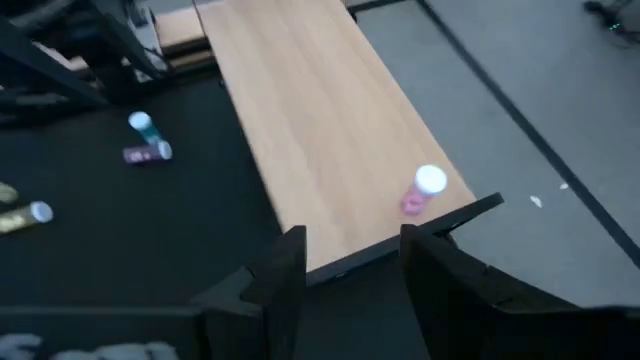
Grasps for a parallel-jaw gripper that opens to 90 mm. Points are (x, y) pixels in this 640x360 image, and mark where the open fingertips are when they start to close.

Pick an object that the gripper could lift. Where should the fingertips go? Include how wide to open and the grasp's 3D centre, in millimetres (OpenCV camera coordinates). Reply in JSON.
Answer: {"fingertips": [[399, 177], [440, 208]], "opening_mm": 47, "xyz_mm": [93, 11, 307]}

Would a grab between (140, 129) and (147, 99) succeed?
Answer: No

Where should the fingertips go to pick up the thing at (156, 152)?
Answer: [[132, 136], [163, 133]]

